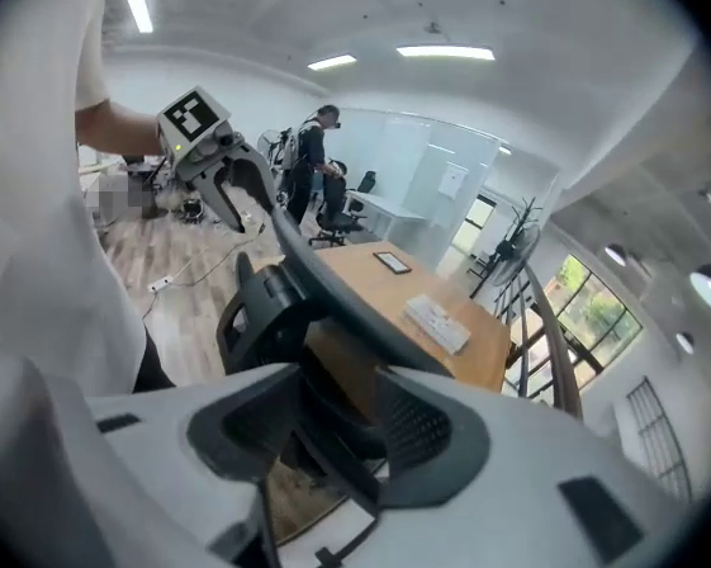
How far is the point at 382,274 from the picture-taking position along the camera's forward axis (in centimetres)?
98.7

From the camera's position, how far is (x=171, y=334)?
37.14 inches

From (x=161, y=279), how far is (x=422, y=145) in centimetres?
394.1

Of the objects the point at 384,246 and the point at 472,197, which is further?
the point at 472,197

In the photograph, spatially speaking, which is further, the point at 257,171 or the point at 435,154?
the point at 435,154

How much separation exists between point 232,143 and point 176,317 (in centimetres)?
147.3

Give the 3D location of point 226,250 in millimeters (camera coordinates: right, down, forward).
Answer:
(-1418, -362, 1810)

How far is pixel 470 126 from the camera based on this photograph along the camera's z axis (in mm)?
2131

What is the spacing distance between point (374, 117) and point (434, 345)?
425.8 centimetres

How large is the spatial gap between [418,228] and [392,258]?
236.1cm

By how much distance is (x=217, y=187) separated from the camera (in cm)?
20.2

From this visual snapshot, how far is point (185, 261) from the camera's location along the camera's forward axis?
1.447m

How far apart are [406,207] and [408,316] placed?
2.955 meters

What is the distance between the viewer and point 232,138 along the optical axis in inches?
7.54

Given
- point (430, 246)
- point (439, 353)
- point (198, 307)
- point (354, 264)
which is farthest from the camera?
point (430, 246)

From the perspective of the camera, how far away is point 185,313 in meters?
1.103

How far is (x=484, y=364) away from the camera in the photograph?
26.77 inches

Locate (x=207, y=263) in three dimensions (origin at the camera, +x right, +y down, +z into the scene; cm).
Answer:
(-146.1, -19.6, 156.6)

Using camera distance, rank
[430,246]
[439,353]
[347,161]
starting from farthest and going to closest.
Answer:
[347,161], [430,246], [439,353]

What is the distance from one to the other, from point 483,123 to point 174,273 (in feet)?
13.962

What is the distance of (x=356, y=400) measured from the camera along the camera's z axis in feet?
1.438

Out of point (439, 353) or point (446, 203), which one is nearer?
point (439, 353)

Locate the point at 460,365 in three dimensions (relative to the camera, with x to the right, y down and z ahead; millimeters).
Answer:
(391, 303, 641)
